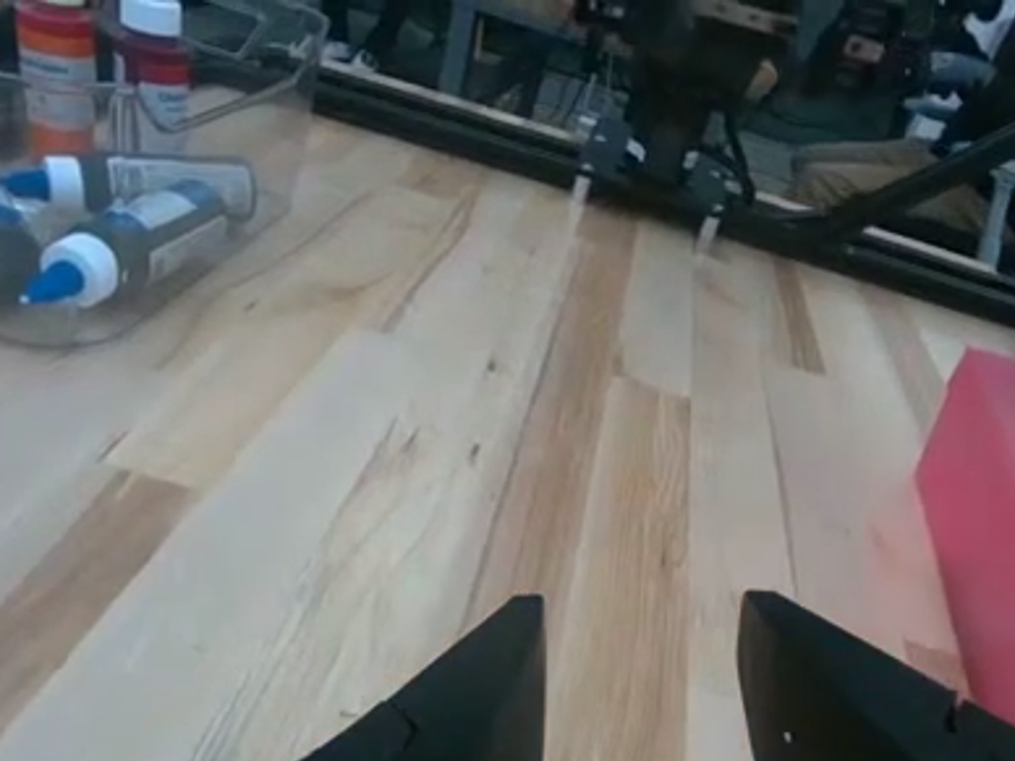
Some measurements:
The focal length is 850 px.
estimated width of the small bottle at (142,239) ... 3.5 cm
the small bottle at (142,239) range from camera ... 36.3 cm
